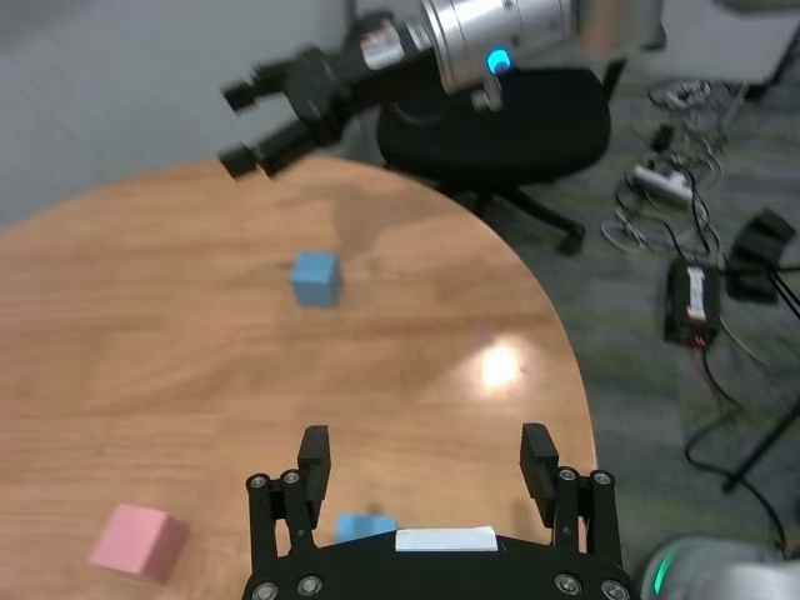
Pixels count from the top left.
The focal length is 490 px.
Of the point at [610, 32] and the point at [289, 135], the point at [610, 32] is higher.
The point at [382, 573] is 17.1 cm above the table.
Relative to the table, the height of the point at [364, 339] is 0.0 cm.
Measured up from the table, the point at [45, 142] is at 2.4 cm.
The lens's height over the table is 28.7 cm.
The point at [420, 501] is 0.0 cm above the table.
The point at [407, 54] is 15.5 cm above the table.
